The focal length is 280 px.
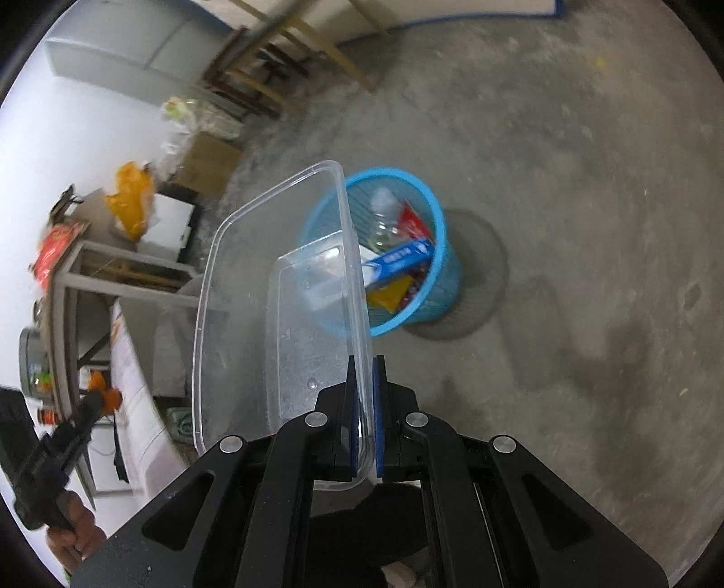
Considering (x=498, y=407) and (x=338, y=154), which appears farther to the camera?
(x=338, y=154)

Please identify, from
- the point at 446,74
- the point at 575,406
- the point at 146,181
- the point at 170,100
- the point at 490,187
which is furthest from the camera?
the point at 146,181

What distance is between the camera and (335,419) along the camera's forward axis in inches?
3.17

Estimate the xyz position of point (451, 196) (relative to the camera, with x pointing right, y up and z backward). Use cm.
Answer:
(16.8, 20.9, -53.0)

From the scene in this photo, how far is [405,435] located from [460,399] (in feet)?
1.465

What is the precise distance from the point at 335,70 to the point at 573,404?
132.3 centimetres

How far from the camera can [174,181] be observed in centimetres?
100.9

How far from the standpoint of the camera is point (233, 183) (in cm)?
113.5

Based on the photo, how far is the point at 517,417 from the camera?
0.401m

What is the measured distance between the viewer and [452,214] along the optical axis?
0.524 m

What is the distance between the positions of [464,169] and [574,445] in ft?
1.887

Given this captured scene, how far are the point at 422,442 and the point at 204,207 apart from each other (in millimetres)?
1649

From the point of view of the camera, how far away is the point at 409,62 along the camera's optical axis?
0.654 meters

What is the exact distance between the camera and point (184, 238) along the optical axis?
1307 millimetres

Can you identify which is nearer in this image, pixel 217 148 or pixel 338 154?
pixel 338 154

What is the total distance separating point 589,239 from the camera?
36.7cm

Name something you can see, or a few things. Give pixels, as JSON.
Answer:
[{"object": "clear tub", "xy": [272, 290]}, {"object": "blue wastebasket", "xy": [446, 267]}, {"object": "orange peel", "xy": [109, 398]}]

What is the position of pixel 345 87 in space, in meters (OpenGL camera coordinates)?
(-0.085, 0.761, -0.798)
